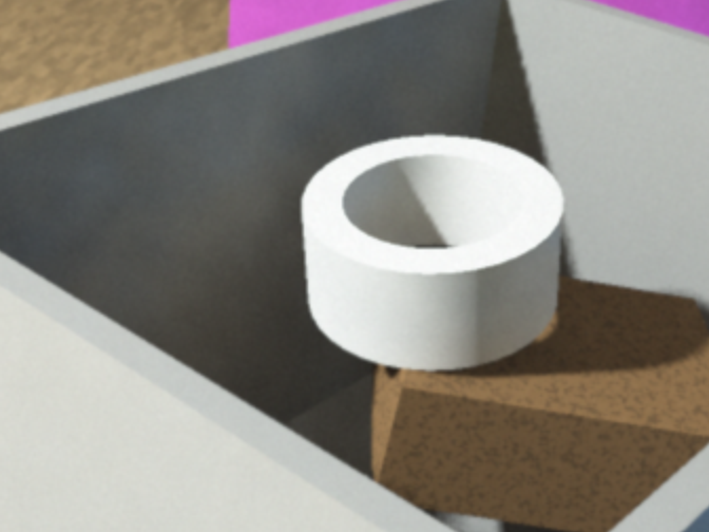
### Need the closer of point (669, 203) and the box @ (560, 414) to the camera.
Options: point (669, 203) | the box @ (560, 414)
the box @ (560, 414)

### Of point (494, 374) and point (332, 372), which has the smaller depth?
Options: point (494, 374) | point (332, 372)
point (494, 374)

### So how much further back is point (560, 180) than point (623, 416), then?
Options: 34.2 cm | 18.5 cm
18.5 cm

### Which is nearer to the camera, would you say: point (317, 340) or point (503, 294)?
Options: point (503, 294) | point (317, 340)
point (503, 294)

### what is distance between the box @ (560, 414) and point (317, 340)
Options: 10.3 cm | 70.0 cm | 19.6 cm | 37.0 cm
19.6 cm

